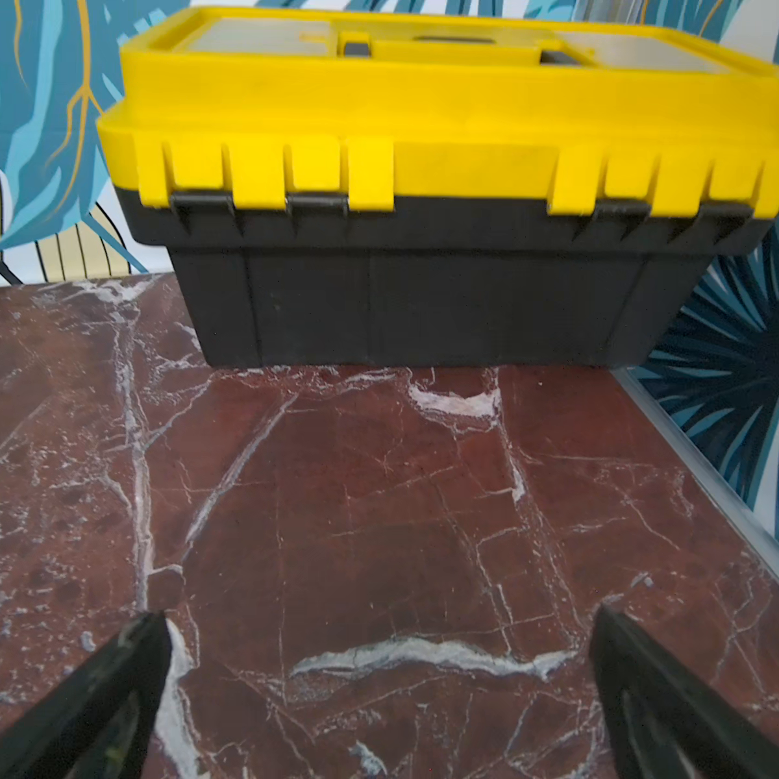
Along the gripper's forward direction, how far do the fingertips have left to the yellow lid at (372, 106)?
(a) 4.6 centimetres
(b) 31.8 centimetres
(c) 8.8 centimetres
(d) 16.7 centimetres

d

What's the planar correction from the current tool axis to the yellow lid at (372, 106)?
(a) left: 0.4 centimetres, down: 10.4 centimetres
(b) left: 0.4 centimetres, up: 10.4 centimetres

b

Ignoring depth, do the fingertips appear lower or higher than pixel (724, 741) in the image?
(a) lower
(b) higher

b

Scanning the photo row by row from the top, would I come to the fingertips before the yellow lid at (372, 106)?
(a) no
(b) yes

a

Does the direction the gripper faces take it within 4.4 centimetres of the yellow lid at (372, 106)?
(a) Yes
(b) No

b

